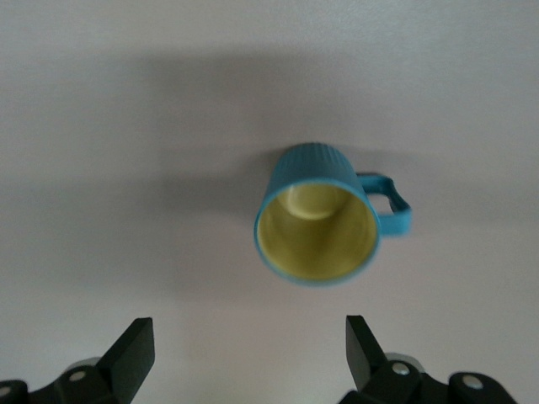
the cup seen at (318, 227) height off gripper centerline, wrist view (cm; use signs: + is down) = -2.2
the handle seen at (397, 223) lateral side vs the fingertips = right
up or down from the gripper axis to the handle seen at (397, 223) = up
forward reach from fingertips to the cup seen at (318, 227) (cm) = 13.6
